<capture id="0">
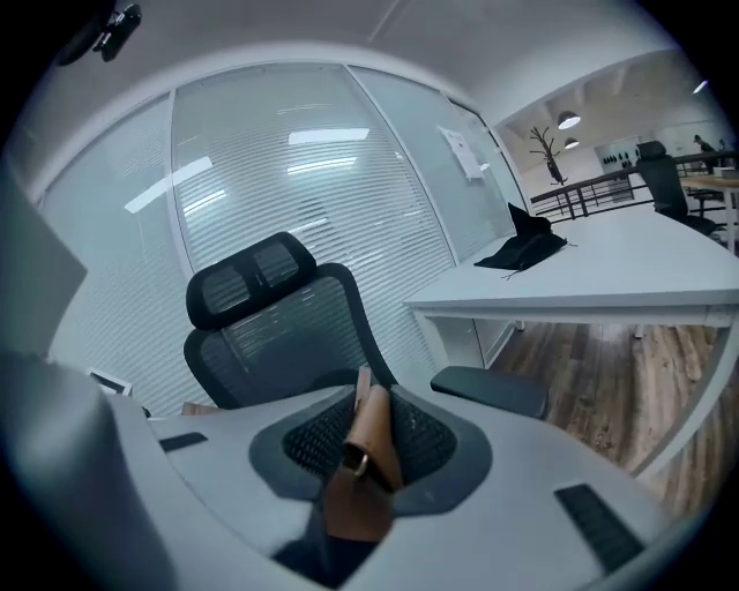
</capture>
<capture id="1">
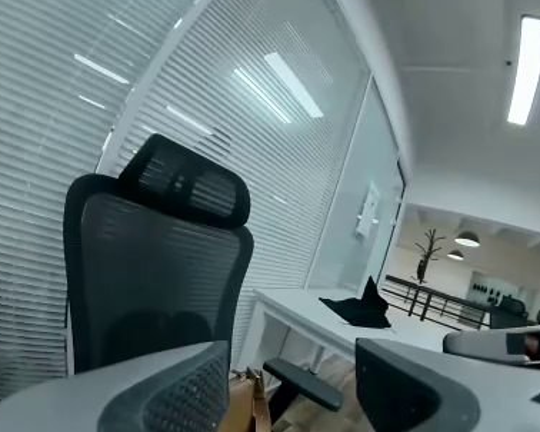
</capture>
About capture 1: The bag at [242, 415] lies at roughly 38.4 cm from the camera.
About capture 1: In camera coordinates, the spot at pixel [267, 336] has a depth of 109.0 cm.
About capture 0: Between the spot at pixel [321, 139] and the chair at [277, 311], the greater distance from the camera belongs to the spot at pixel [321, 139].
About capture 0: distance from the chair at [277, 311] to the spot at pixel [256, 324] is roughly 6.9 cm
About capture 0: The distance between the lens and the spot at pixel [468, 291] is 50.0 cm.
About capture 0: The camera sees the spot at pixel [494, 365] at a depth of 105.2 cm.
